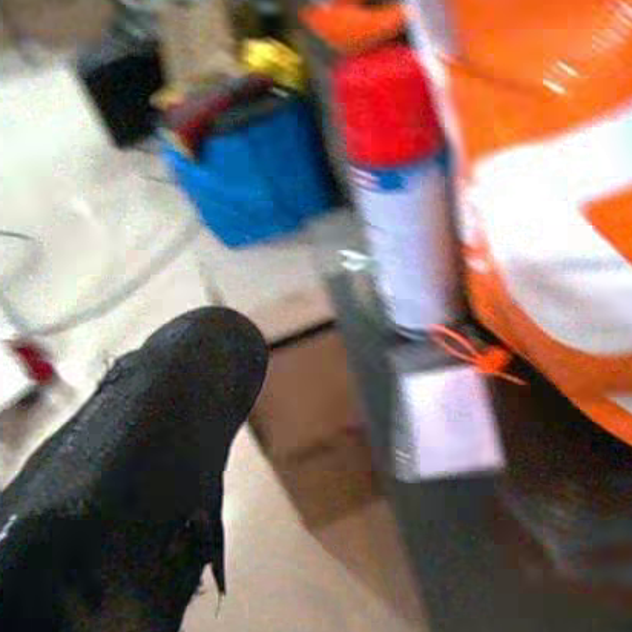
| the white tag located at column 451, row 437 grasp width | 56 mm. |
| line length the spray can located at column 393, row 138 to the white tag located at column 451, row 437 | 181 mm. |
